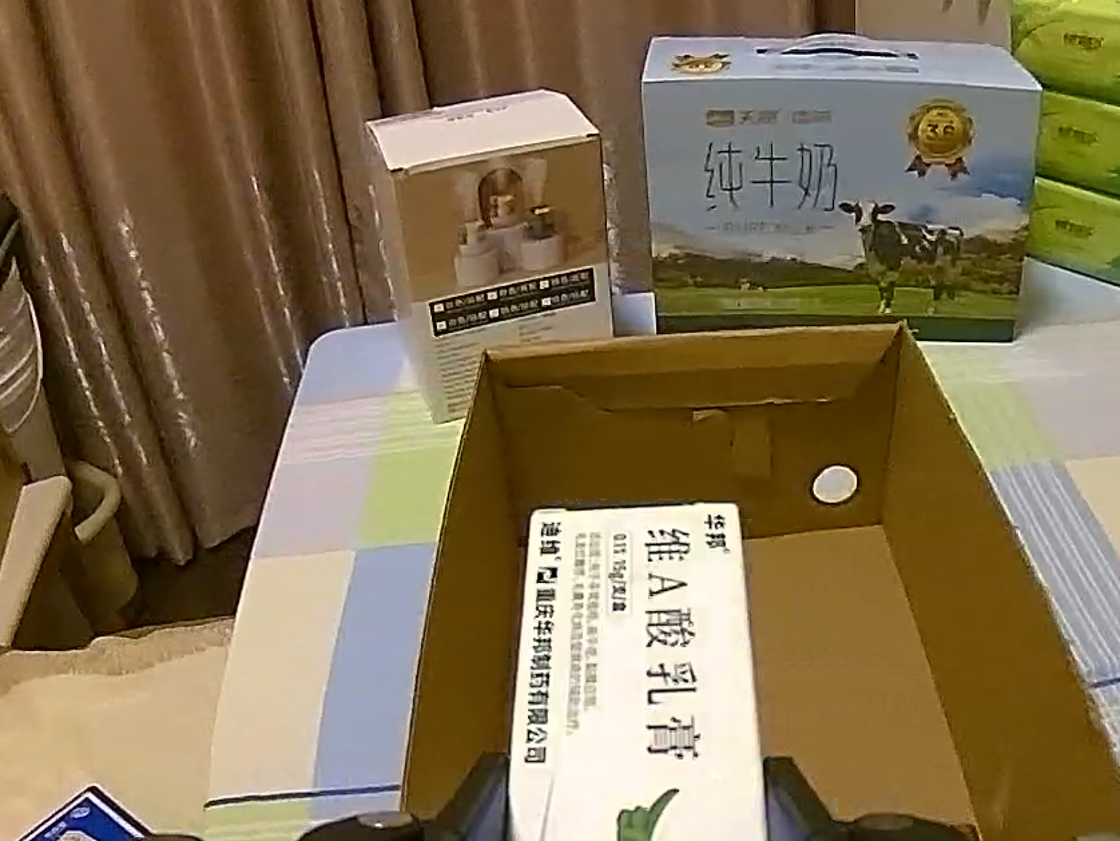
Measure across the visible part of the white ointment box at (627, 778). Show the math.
Actual span ≈ 3.7 cm
Edges: (509, 783), (764, 774)
Apparent span = √((764 - 509)² + (783 - 774)²) = 255 px
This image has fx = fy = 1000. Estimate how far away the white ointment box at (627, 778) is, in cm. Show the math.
Distance from the camera = focal length · actual span / apparent span = 1000 · 3.7 / 255 = 14.5 cm
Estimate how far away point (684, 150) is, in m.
0.64
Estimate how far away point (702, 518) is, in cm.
17.8
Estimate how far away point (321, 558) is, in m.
0.57
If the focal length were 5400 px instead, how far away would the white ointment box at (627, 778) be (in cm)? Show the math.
Distance from the camera = focal length · actual span / apparent span = 5400 · 3.7 / 255 = 78.4 cm
